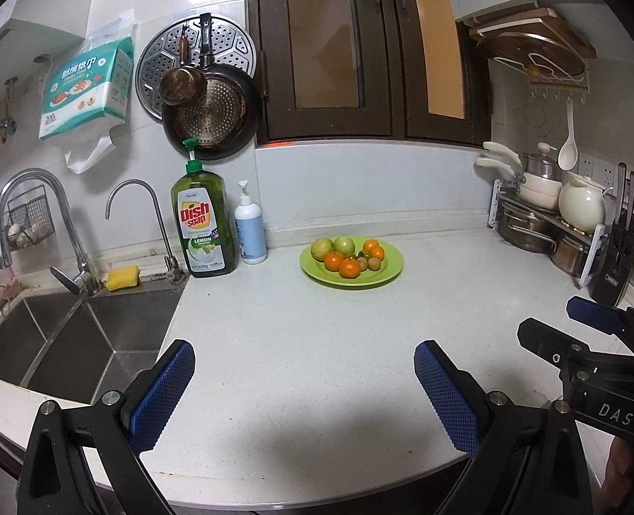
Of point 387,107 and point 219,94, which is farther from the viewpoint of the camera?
point 387,107

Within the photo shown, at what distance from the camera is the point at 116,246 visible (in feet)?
1.955

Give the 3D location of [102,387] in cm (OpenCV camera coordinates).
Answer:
(-56.3, 34.2, 46.8)

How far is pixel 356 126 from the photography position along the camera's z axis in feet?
2.140

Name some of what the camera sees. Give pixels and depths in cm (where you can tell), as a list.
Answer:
- green plate (388, 271): 52.4 cm
- steel sink (61, 340)
- dish soap bottle (204, 227): 50.1 cm
- white pump bottle (250, 227): 55.8 cm
- pot rack (594, 246)
- knife block (617, 258)

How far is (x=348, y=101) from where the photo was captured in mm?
635

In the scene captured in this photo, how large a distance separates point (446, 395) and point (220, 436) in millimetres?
268

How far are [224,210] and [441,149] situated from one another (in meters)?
0.594

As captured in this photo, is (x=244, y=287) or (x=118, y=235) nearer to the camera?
(x=244, y=287)

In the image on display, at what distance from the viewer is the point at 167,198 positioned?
1.886 ft

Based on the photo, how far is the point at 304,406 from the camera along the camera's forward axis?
10.97 inches

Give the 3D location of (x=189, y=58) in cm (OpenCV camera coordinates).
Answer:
(-28.0, -45.6, 42.6)

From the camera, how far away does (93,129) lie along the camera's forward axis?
0.370 metres

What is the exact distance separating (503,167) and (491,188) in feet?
0.394

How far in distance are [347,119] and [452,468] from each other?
2.454 ft

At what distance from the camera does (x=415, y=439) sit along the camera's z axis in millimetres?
225

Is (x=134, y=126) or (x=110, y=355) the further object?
(x=110, y=355)

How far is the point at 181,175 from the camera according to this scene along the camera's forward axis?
21.96 inches
